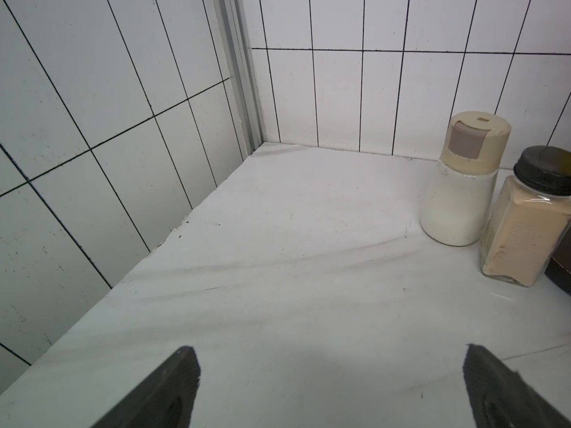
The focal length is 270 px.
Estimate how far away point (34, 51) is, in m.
0.22
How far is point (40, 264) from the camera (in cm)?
24.5
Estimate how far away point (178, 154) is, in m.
0.37
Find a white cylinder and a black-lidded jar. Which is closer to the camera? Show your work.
White cylinder: pixel (455, 202), depth ≈ 23.8 cm
Black-lidded jar: pixel (536, 205), depth ≈ 18.7 cm
Depths: 18.7 < 23.8
Closer: black-lidded jar
